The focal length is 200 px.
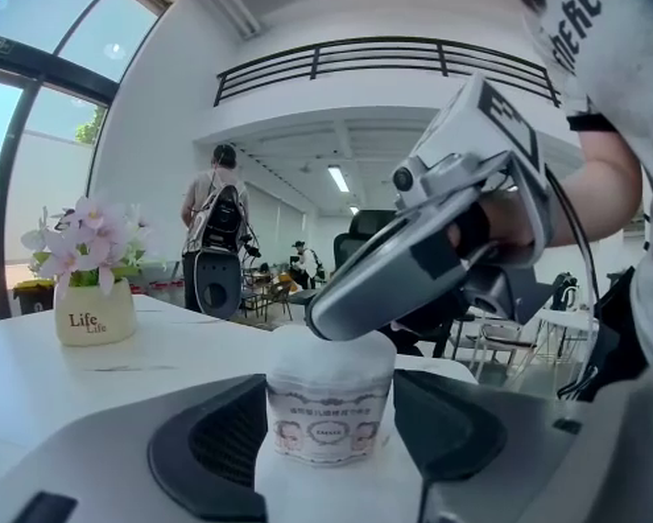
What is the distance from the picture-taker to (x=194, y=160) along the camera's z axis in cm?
230.1

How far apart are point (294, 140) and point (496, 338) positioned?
3390 mm

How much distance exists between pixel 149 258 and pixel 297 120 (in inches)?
90.78

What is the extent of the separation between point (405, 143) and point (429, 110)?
1058 mm

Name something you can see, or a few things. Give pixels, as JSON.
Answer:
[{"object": "cotton swab container", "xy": [329, 404]}]

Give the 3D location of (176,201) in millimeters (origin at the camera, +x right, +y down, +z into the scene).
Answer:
(-1890, -790, 2140)

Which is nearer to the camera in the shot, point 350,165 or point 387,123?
point 387,123

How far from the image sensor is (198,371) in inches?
6.76

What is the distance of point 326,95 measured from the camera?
1.75 meters

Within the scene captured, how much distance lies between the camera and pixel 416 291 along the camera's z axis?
0.275 feet

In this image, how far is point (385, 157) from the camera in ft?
9.86

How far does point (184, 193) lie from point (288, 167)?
208.4 centimetres

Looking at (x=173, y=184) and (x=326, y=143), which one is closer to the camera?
(x=173, y=184)

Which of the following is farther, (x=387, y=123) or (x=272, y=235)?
(x=272, y=235)

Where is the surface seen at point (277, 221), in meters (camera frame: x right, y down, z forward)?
(-1.162, -0.970, 4.658)

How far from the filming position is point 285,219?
193.57 inches

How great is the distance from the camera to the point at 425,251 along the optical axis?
0.08 metres

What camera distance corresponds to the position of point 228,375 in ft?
0.58
